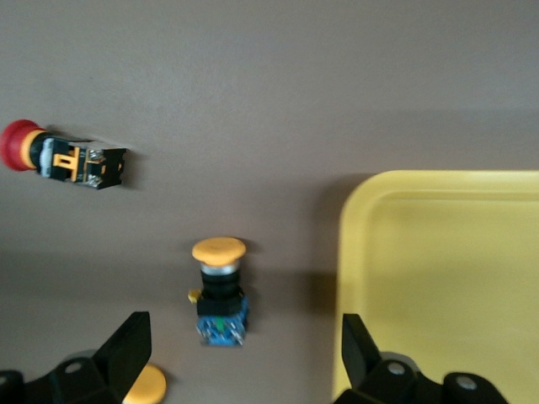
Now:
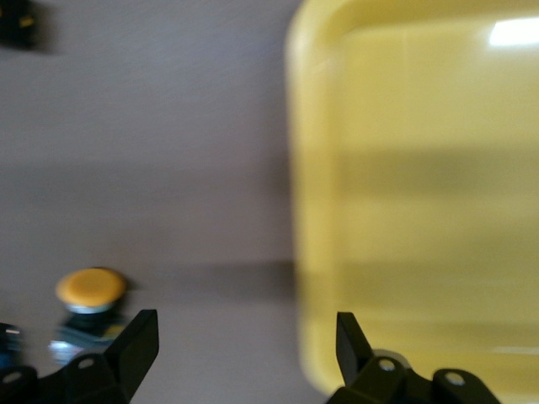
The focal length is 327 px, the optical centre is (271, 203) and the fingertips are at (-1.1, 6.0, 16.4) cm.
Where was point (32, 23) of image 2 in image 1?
[122, 166]
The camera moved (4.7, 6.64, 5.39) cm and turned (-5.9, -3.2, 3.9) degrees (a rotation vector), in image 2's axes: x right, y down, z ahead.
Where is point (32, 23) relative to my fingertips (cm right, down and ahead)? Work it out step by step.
Same point in image 1: (122, 166)
Lens distortion: small
With the camera's turn undone = (122, 166) rotated by (5.9, 3.2, -3.9) degrees = (138, 142)
Shift in y = 142 - 23 = 119 px
Pixels from centre = 142 - 203 = -61 px
Depth = (focal length × move down - pixels from centre × move ahead) / shift = (327 × 6.64 - (-61) × 5.39) / 119 = (2171.28 - (-328.79)) / 119 = 2500.07 / 119 = 21.0 cm
Right of the camera ≈ -15.5 cm
Down from the camera ≈ -11.7 cm
From the fingertips = (right, down, depth) - fingertips = (-15.5, -11.7, 21.0) - (-1.1, 6.0, 16.4) = (-14.4, -17.7, 4.6) cm
Between the fingers? no
